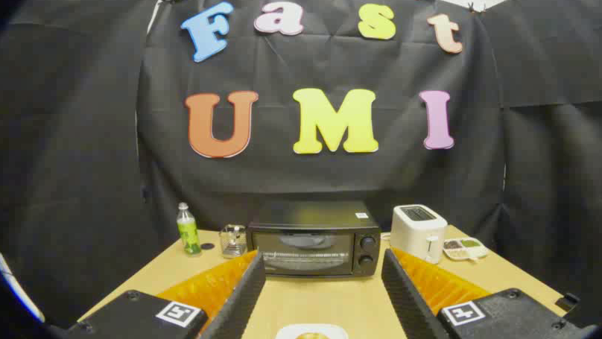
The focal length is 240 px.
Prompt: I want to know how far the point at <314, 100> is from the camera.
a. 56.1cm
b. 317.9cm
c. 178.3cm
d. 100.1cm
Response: d.

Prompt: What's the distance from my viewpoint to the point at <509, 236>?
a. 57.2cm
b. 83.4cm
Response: b.

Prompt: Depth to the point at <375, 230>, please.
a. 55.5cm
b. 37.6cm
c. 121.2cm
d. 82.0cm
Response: a.

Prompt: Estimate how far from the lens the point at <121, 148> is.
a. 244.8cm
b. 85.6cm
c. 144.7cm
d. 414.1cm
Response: b.

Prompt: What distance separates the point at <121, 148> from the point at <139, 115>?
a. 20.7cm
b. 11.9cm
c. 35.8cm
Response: a.

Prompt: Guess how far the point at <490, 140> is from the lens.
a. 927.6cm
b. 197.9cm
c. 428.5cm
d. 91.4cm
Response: d.

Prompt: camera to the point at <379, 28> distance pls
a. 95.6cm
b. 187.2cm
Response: a.

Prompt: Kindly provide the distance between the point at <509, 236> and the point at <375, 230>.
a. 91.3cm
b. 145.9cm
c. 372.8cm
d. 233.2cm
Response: a.

